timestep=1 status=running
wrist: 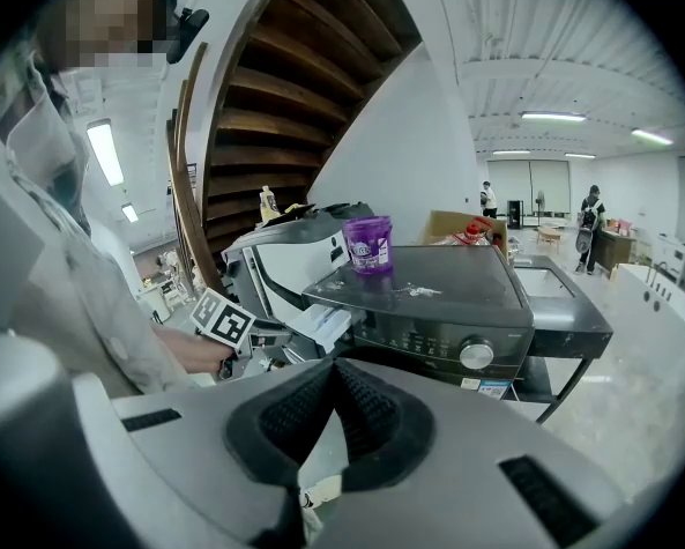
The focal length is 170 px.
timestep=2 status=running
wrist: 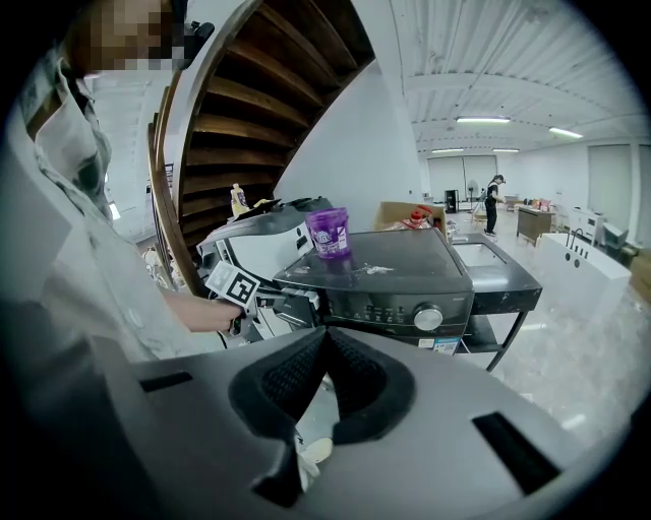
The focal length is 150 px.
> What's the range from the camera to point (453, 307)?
Approximately 0.283 meters
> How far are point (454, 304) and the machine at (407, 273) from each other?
Approximately 0.141 meters
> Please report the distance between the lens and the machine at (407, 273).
Approximately 0.385 meters
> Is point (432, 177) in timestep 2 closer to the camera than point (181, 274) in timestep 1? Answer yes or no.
No
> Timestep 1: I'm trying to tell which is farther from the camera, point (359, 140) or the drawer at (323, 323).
Point (359, 140)
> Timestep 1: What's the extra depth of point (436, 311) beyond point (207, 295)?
Approximately 0.096 meters
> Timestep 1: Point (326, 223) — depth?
Approximately 0.910 meters
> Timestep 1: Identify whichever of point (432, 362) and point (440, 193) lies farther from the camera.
Point (440, 193)
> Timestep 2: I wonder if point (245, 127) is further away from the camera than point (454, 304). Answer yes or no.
Yes
